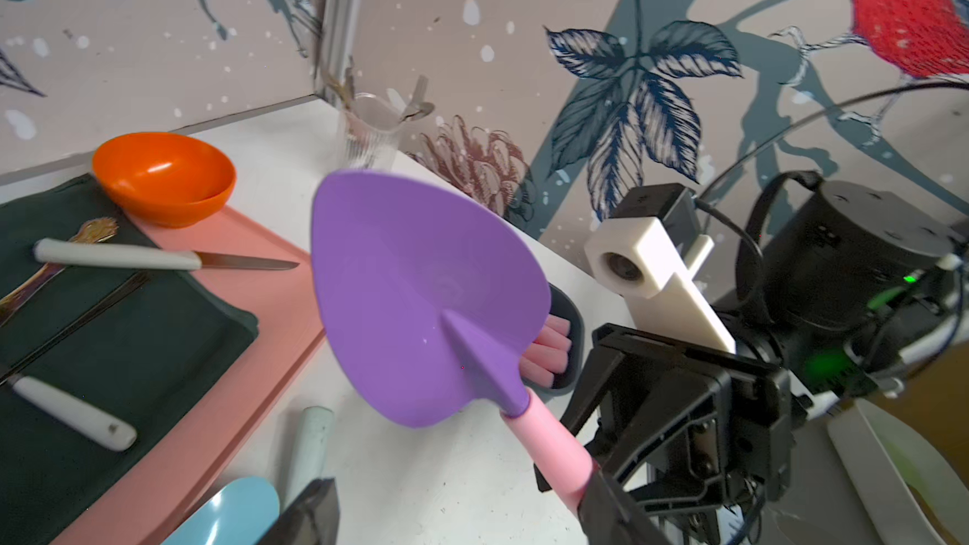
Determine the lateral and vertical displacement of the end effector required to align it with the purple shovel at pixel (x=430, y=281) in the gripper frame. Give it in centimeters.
Left: 1.0 cm; up: 3.4 cm.
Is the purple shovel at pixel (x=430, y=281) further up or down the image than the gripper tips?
Up.
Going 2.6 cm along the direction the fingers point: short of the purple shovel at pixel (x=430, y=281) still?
Yes.
